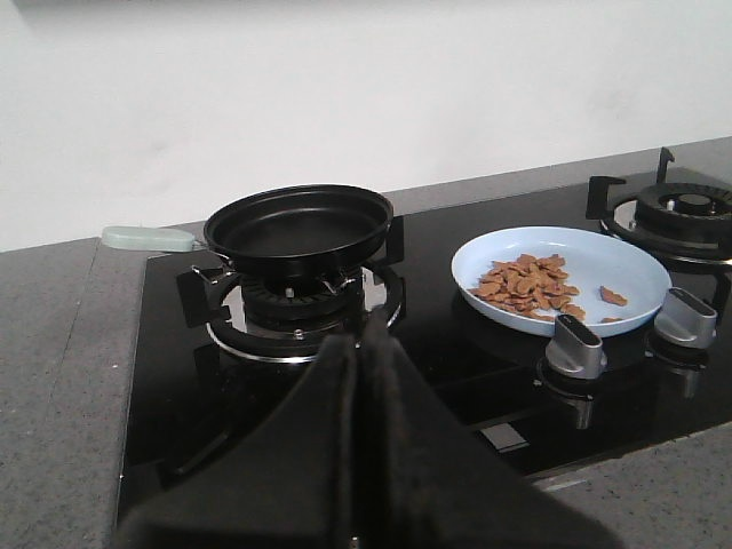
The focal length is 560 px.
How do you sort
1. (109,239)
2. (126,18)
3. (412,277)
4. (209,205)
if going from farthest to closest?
(209,205)
(126,18)
(412,277)
(109,239)

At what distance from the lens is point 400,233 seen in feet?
1.79

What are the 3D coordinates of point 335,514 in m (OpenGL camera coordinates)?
(-0.003, -0.029, -0.061)

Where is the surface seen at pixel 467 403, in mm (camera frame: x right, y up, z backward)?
(70, -107, -392)

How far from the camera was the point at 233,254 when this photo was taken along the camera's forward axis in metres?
0.43

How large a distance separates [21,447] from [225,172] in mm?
417

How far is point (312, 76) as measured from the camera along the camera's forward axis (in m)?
0.70

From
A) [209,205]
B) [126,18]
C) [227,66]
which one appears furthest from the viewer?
[209,205]

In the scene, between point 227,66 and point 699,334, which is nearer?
point 699,334

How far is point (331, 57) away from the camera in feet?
2.31

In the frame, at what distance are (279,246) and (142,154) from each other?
278mm

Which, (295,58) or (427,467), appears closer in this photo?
(427,467)

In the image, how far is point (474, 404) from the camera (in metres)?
0.39

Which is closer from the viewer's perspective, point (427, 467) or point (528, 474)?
point (427, 467)

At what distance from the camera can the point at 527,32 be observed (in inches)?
30.07

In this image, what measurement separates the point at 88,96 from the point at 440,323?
475mm

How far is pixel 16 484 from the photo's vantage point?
13.99 inches

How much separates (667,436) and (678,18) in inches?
27.64

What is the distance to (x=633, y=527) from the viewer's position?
30.3 centimetres

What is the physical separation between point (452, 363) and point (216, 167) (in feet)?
1.42

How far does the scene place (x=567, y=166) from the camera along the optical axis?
0.86m

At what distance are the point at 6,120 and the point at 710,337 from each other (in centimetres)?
71.7

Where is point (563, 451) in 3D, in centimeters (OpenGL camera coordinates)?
(12.2, -12.5, -35.1)
